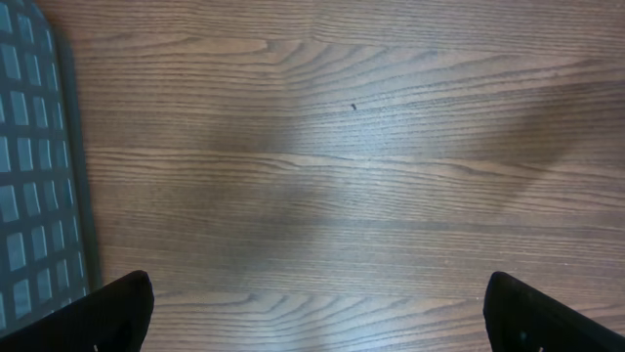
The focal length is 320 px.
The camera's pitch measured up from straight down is 4°.
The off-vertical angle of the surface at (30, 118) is 9°.
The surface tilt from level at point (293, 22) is 0°.
